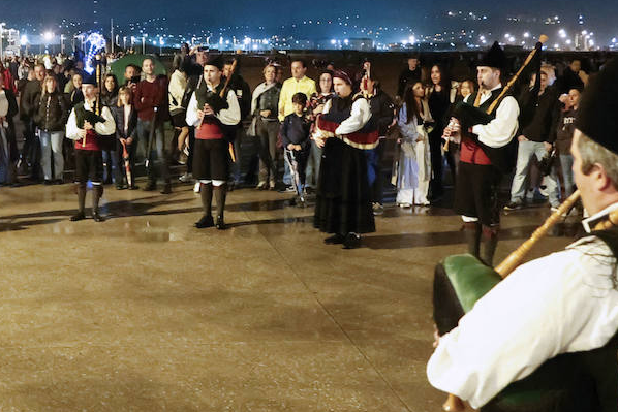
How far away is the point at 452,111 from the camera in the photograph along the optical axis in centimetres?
1000

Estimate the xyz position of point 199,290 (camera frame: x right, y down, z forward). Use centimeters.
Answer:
(-95, 74, 871)

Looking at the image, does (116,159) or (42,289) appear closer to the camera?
(42,289)

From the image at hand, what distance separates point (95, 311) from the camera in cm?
797

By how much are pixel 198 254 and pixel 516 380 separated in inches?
316

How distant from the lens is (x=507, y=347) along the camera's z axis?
2326 mm

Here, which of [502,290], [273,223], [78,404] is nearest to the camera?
[502,290]

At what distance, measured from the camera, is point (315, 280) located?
9.21m

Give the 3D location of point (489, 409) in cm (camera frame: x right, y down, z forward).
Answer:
(43, 49, 244)

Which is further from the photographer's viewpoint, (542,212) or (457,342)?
(542,212)

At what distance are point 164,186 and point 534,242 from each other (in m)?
12.6

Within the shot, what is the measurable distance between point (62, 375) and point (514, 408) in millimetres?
4518

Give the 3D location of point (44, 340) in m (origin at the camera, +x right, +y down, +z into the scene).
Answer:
(-1.92, 0.98, 7.15)

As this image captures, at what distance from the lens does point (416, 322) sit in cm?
789

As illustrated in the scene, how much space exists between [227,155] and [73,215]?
236cm

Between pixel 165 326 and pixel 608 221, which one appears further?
pixel 165 326

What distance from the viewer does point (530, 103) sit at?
904 centimetres

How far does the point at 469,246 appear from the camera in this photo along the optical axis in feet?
34.5

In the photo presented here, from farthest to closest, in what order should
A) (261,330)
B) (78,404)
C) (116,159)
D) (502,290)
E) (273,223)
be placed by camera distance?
(116,159), (273,223), (261,330), (78,404), (502,290)

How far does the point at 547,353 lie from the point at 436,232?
9540 mm

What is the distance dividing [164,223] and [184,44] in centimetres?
1327

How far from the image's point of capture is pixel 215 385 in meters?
6.27

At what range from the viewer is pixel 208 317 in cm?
785
